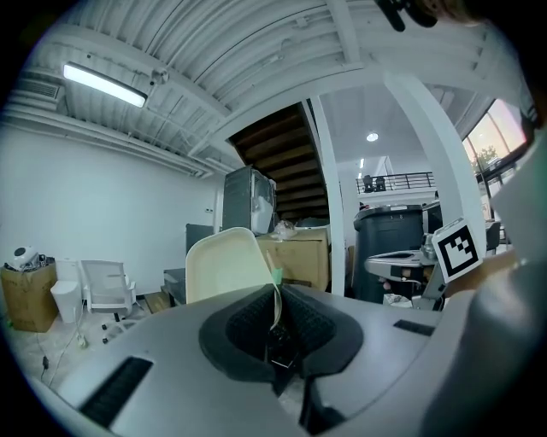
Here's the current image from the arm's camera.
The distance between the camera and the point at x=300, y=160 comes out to 196cm.
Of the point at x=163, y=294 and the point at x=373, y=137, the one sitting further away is the point at x=373, y=137.
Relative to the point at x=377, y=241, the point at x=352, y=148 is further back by 390cm.
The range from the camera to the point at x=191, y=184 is 251cm.
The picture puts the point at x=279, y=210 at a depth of 283cm.
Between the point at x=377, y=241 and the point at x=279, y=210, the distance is 216cm.
